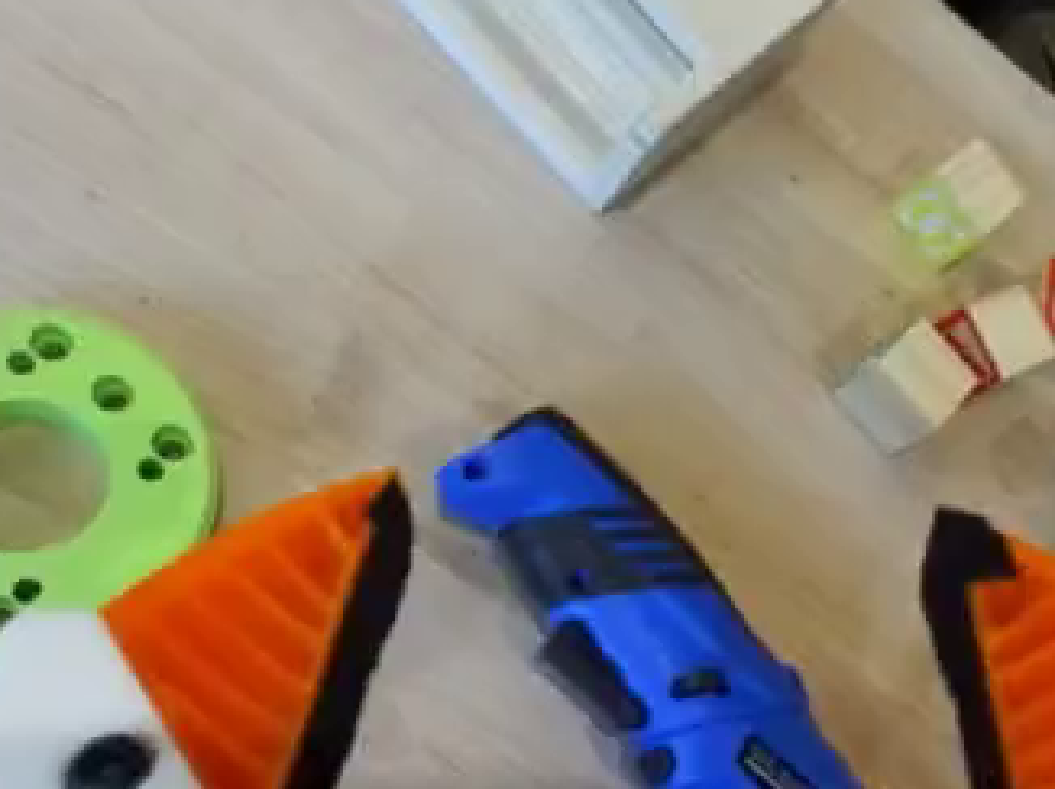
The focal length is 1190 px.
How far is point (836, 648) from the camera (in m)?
0.383
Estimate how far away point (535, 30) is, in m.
0.378
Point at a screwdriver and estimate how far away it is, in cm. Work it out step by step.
Location: (710, 745)
Opposite edges: (641, 785), (792, 669)
Apparent size = sqrt((792 - 641)^2 + (785 - 669)^2) = 190 px
Physical size ≈ 5.2 cm
Depth = focal length * physical size / apparent size = 1190 * 5.2 / 190 = 32.6 cm
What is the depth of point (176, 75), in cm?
34.8
